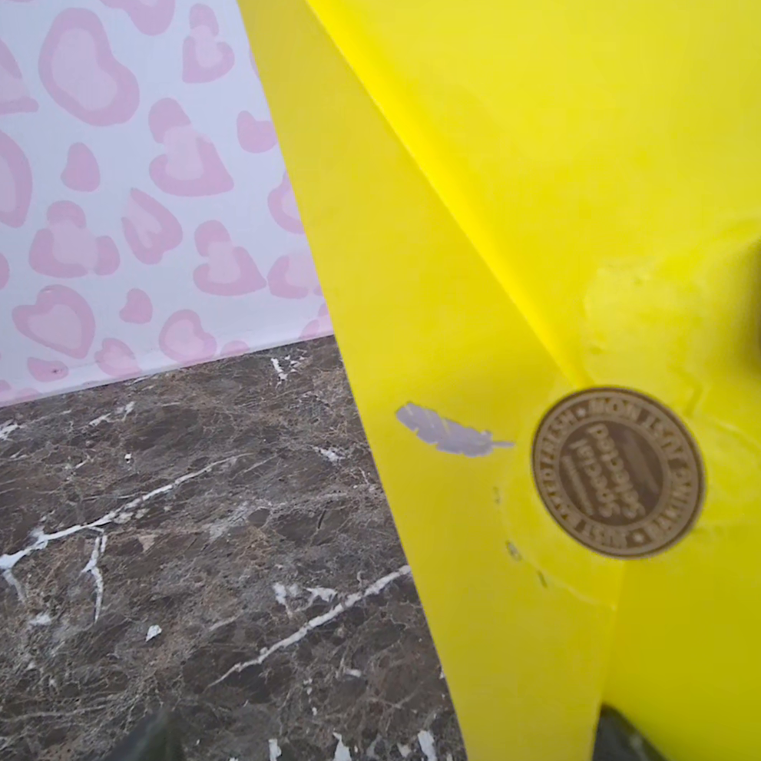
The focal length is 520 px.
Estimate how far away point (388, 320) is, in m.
0.09
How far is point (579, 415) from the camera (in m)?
0.07
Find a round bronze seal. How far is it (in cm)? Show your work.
Location: (643, 463)
Endpoints: (554, 517), (683, 425)
Apparent size = √((683 − 554)² + (517 − 425)²) = 158 px
Real size ≈ 2.0 cm
Depth = focal length × real size ÷ apparent size = 520 × 2.0 ÷ 158 = 6.6 cm
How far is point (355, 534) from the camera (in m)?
0.38
